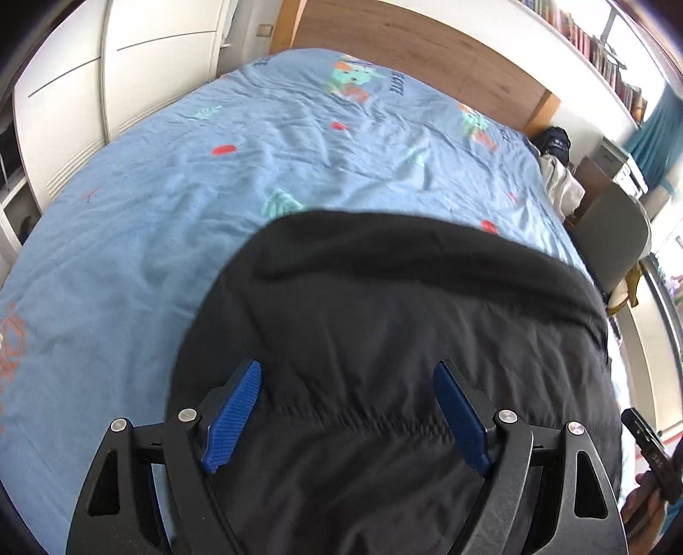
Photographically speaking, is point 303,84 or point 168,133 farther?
point 303,84

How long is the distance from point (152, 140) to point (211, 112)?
18.3cm

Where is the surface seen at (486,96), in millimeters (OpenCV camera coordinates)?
(746, -1034, 959)

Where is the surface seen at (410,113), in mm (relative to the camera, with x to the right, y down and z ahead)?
(231, -637, 768)

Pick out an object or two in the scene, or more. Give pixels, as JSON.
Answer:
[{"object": "black coat", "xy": [384, 342]}]

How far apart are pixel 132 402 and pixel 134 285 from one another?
0.123 m

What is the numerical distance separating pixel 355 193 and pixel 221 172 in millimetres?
210

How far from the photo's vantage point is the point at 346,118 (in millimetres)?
589

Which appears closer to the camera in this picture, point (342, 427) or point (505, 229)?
point (342, 427)

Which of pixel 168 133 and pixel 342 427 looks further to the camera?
pixel 168 133

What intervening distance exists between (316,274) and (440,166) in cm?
56.0

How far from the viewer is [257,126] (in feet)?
1.510

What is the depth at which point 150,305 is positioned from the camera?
8.18 inches

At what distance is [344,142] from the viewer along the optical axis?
49.3 centimetres

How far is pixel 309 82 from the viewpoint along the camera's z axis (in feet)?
2.351

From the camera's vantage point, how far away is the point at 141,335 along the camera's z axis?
19.0 cm

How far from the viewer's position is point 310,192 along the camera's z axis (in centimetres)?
35.7

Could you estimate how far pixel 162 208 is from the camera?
10.75 inches
